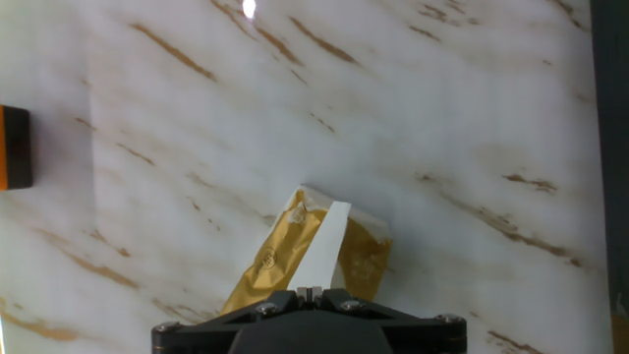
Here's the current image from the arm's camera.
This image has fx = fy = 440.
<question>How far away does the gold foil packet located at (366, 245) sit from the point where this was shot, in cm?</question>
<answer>34.5</answer>
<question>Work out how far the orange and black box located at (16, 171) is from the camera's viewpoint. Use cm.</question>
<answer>38.1</answer>
